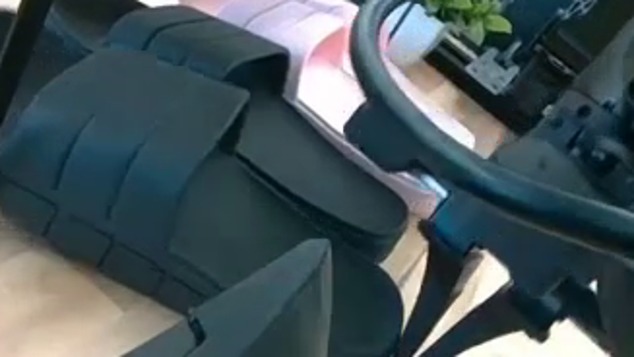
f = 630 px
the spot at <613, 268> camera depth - 9 centimeters
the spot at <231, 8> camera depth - 44 centimeters
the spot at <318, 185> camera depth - 37 centimeters
